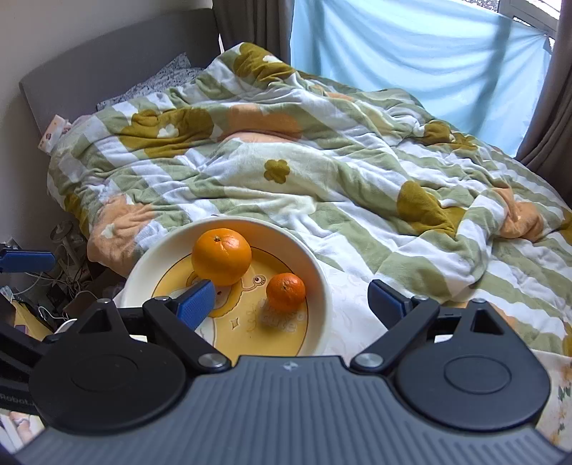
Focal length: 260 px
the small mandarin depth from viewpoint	228mm
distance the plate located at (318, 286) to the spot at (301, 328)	42mm
